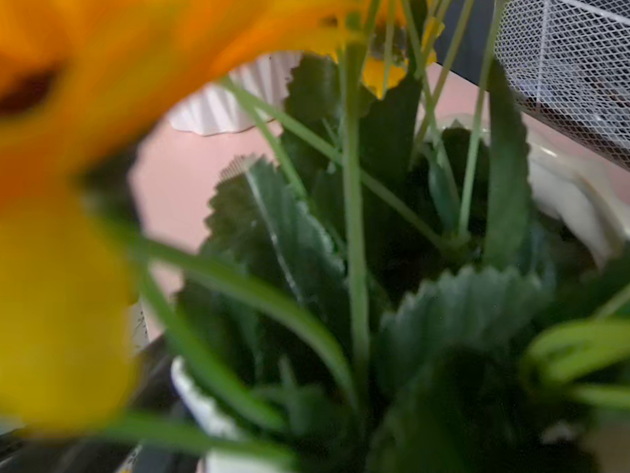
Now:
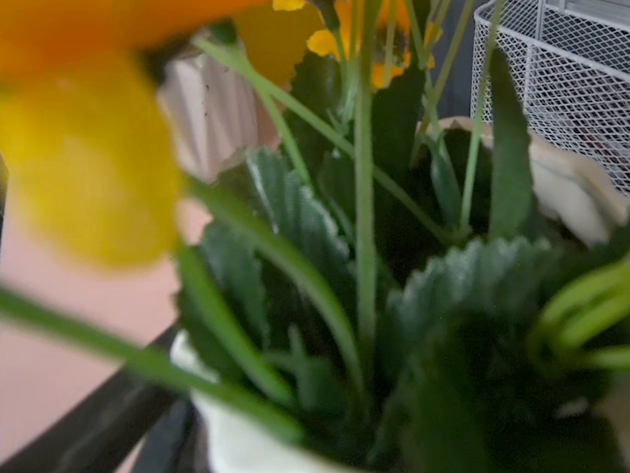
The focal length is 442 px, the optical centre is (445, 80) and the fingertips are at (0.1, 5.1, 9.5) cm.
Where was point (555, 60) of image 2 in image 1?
[570, 10]
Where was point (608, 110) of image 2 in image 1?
[619, 55]
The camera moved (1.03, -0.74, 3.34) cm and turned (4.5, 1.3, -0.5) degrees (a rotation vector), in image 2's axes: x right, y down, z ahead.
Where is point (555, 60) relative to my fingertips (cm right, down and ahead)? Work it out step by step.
Same point in image 1: (570, 10)
Lens distortion: small, but non-square pixels can throw off triangulation
Depth by eye ≈ 27.0 cm
Right of the camera = (x - centre x) × depth / focal length = (555 - 445) × 27.0 / 442 = 6.7 cm
Down from the camera = (y - centre y) × depth / focal length = (60 - 80) × 27.0 / 442 = -1.2 cm
From the fingertips = (right, down, depth) - fingertips = (6.7, -1.2, 27.0) - (0.1, 5.1, 9.5) = (6.6, -6.3, 17.5) cm
Between the fingers? no
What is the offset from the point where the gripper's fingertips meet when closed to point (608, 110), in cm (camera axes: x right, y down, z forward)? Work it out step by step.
Same point in image 1: (619, 55)
Lens distortion: small, but non-square pixels can throw off triangulation
Depth by eye ≈ 27.1 cm
Right of the camera = (x - centre x) × depth / focal length = (608 - 445) × 27.1 / 442 = 10.0 cm
Down from the camera = (y - centre y) × depth / focal length = (110 - 80) × 27.1 / 442 = 1.8 cm
From the fingertips = (right, down, depth) - fingertips = (10.0, 1.8, 27.1) - (0.1, 5.1, 9.5) = (9.9, -3.3, 17.6) cm
Between the fingers? no
